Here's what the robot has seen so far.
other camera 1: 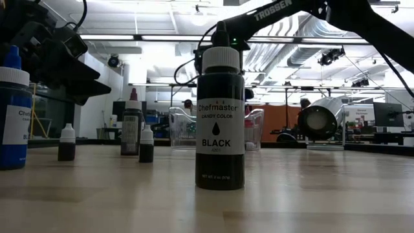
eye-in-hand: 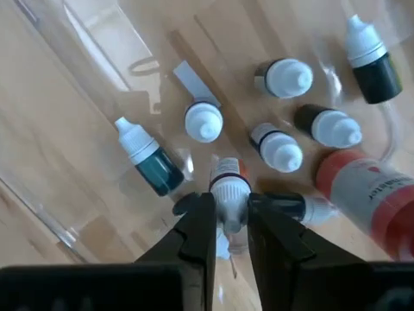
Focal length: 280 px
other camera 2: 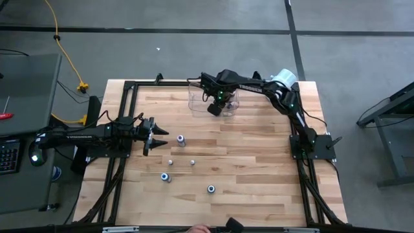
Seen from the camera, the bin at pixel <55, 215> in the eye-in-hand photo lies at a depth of 17.9cm.
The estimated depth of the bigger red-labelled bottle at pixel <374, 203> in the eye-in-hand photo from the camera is 12.6cm.
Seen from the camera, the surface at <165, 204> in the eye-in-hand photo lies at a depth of 18.2cm.
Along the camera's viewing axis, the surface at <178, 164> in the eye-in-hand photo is 17.5cm out.
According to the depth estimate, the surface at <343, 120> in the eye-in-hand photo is 13.3cm from the camera.
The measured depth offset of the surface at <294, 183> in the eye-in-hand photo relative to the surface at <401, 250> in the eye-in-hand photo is 7.4cm.
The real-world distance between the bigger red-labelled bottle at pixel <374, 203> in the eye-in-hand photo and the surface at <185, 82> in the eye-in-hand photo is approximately 11.4cm.
